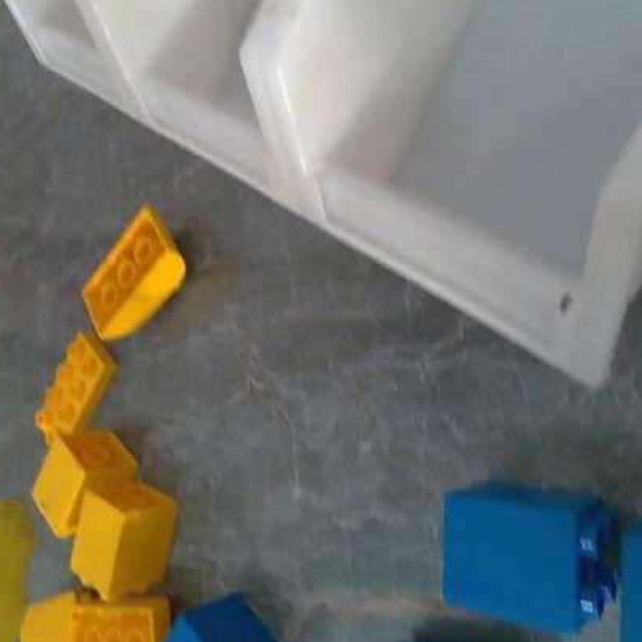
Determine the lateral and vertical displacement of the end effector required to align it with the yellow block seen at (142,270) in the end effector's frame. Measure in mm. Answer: left by 99 millimetres, down by 48 millimetres
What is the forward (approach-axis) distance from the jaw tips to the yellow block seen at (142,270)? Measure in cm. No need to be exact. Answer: 21 centimetres
